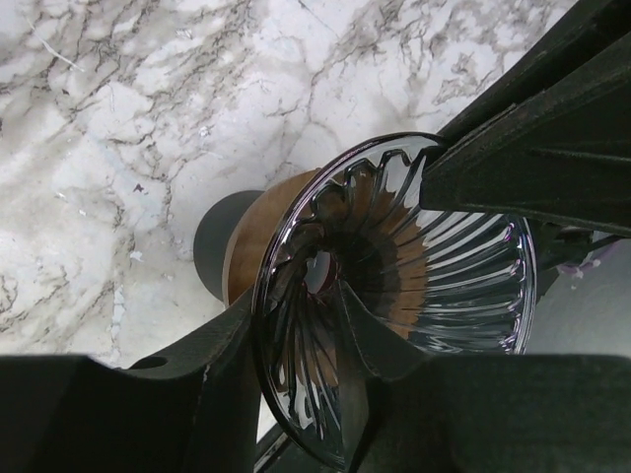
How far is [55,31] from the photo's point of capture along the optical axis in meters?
0.242

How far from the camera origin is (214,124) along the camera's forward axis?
286 millimetres

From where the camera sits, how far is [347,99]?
1.082 ft

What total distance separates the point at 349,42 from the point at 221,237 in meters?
0.199

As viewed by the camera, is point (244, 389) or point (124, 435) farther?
point (244, 389)

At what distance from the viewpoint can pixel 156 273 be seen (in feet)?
0.902

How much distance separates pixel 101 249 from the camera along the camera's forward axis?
0.260 m

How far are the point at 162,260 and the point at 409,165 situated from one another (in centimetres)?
20.1

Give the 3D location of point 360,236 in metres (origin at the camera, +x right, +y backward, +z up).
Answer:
(0.019, -0.173, 0.002)

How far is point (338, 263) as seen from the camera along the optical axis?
179mm

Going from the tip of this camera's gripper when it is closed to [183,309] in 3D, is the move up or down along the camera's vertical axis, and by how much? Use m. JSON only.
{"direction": "down", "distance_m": 0.032}

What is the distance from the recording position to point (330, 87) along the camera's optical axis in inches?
12.72

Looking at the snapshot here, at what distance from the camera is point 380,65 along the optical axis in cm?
34.2

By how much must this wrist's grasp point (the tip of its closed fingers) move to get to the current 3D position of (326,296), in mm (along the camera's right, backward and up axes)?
(10, -25, -6)

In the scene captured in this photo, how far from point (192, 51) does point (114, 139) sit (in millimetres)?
84

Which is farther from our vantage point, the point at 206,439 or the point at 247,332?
the point at 247,332

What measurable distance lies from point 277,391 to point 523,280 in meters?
0.126

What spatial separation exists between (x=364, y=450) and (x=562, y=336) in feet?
1.631

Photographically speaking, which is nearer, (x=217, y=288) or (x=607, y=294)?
(x=217, y=288)

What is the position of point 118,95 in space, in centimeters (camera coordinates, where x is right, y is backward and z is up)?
(-13.5, -25.9, 9.9)

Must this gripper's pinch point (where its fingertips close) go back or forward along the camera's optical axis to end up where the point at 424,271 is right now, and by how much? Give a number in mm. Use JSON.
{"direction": "forward", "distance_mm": 35}

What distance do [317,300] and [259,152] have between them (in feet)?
0.550

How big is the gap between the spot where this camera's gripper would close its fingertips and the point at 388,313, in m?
0.057

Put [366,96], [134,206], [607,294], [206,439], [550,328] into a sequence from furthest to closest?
[607,294] → [550,328] → [366,96] → [134,206] → [206,439]

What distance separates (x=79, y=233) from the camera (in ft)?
0.833

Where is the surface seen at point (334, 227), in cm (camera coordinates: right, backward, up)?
(0.7, -16.2, 0.6)

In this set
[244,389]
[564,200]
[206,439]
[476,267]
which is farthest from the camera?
[476,267]
